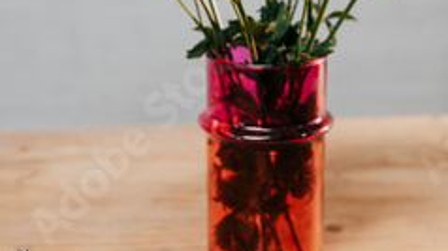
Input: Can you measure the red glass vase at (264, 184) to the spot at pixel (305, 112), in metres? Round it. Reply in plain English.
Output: Straight line: 0.06 m.
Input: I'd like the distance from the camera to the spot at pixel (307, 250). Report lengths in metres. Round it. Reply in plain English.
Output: That's 0.83 m.
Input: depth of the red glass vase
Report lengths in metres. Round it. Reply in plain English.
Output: Its depth is about 0.81 m.
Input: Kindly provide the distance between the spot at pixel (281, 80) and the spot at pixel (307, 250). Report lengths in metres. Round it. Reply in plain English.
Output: 0.12 m or so.
